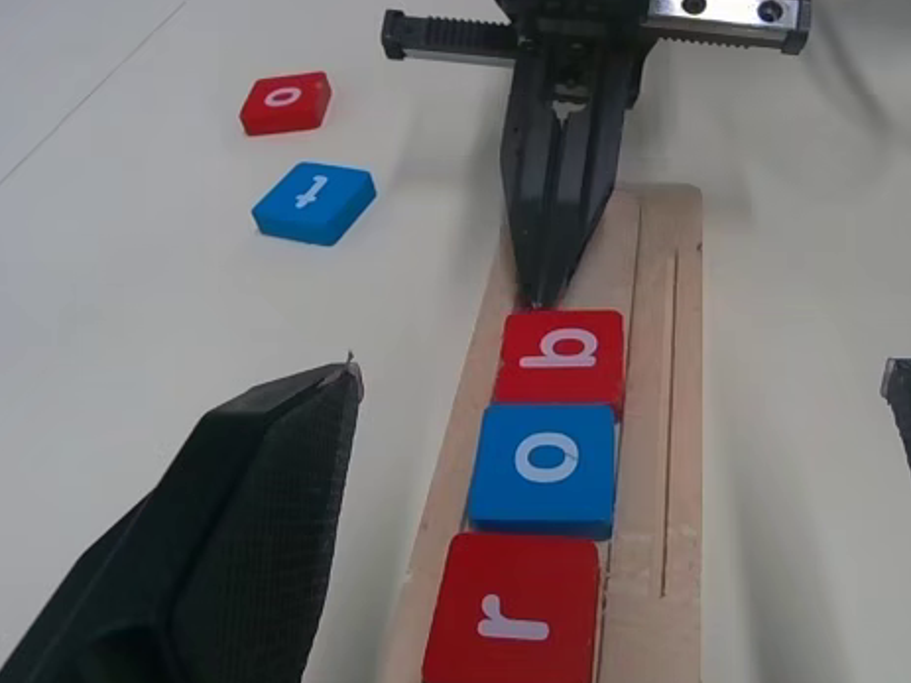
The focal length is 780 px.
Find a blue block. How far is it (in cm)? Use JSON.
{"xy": [315, 201], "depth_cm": 24.5}
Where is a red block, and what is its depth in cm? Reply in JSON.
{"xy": [512, 638], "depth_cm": 13.6}
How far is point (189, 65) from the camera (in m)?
0.344
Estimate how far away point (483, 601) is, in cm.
14.2
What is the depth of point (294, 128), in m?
0.294
